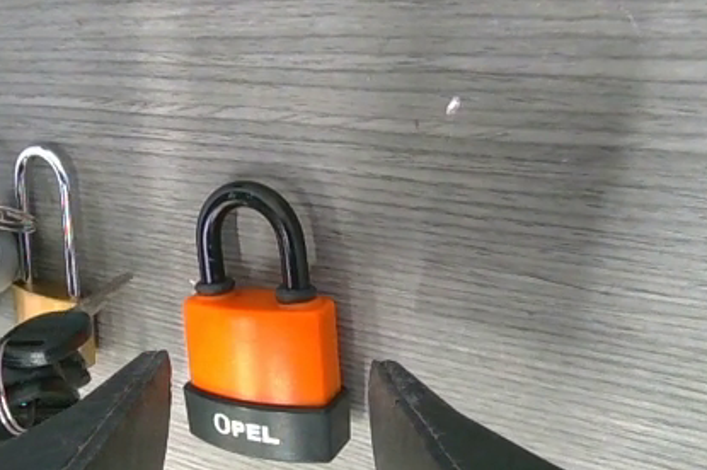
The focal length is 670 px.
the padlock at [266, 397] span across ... 4.1cm
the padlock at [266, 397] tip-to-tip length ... 7.1cm
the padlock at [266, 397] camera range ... 17.2cm
